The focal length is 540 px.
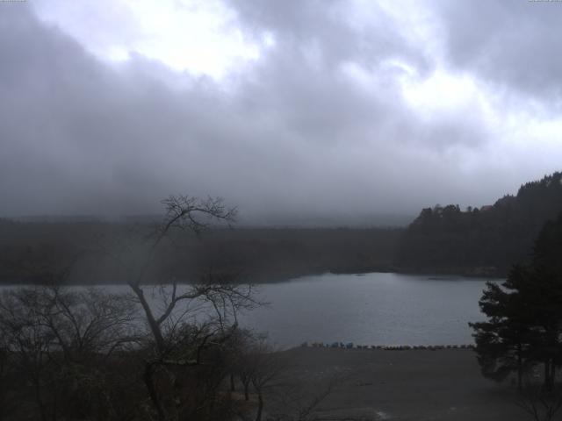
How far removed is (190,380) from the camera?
6.32 metres

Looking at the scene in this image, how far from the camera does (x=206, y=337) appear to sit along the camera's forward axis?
2979 millimetres

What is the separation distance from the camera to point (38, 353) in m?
8.08

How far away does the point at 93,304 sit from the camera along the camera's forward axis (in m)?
10.3

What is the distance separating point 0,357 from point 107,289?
1207 centimetres

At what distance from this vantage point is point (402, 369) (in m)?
19.4

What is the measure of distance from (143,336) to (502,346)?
10.6m

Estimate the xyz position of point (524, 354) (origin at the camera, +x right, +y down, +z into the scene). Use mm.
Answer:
(6333, 3754, 14070)

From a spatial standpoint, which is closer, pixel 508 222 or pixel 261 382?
pixel 261 382

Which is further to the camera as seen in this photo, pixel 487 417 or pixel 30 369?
pixel 487 417

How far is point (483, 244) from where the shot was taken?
74.2 meters

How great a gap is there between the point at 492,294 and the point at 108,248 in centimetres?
1312

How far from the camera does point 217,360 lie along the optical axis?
6.07 meters

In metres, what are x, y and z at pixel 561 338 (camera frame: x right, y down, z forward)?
(7.53, 3.45, 14.52)

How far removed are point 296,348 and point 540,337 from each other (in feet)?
36.6

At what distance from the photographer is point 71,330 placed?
8.10 meters

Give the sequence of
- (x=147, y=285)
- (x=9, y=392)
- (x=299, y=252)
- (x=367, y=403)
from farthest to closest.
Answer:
(x=299, y=252)
(x=367, y=403)
(x=147, y=285)
(x=9, y=392)

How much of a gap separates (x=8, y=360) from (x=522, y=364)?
1226cm

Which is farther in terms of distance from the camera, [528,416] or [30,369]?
[528,416]

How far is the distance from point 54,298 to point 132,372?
1837 mm

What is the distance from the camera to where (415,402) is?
14.8 meters

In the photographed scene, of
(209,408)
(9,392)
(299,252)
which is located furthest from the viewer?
(299,252)

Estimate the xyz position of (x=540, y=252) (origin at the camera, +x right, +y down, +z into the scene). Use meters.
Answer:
(15.49, 2.49, 32.31)
